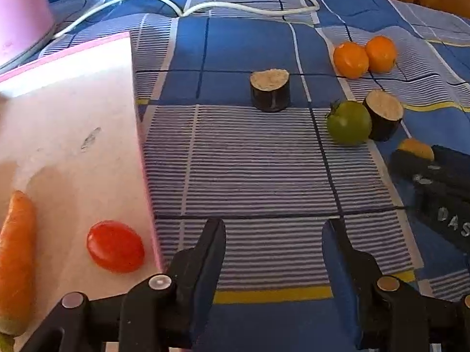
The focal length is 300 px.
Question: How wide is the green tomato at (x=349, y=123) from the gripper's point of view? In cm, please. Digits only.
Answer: 3.3

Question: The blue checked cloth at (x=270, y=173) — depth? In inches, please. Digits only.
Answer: 7.7

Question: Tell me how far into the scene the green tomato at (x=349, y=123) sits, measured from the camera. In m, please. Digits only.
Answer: 0.202

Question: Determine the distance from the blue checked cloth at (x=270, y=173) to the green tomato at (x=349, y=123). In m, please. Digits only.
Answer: 0.064

